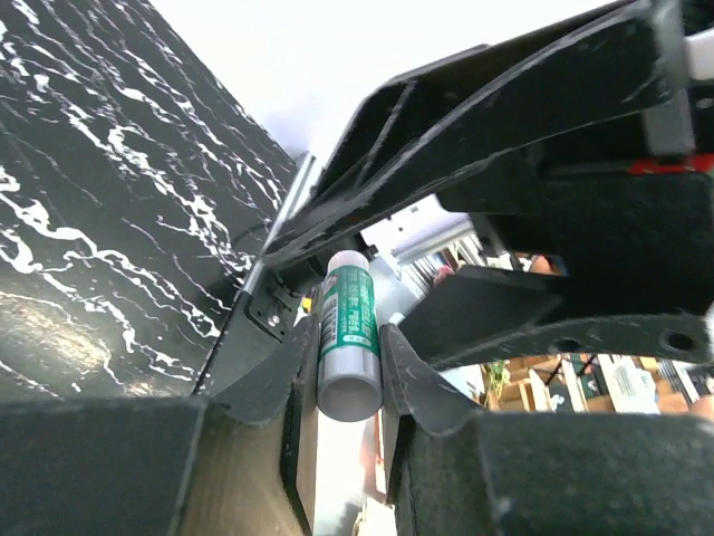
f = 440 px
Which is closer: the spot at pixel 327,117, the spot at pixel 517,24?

the spot at pixel 517,24

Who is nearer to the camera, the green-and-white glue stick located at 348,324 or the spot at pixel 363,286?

the green-and-white glue stick located at 348,324

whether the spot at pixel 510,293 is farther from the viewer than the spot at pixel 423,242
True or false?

false

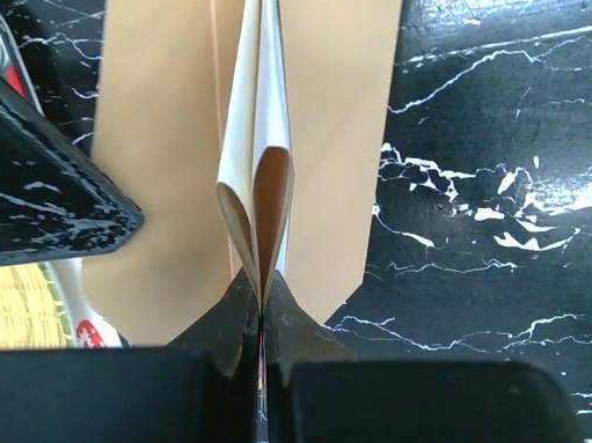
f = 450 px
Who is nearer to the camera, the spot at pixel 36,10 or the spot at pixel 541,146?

the spot at pixel 541,146

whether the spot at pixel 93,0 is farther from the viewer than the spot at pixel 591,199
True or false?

true

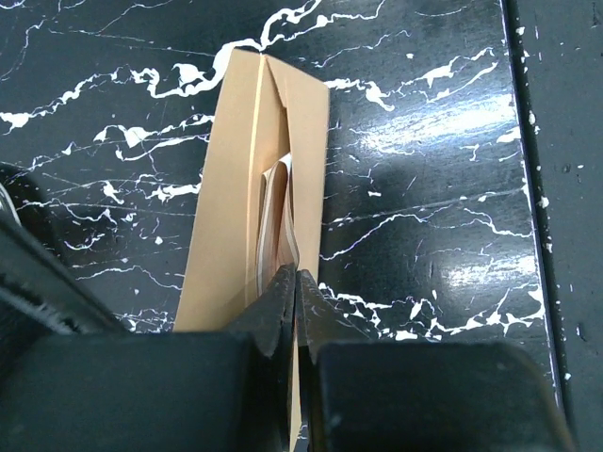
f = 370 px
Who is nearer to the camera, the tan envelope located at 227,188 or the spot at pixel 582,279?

the tan envelope located at 227,188

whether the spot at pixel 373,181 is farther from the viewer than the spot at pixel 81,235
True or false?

false

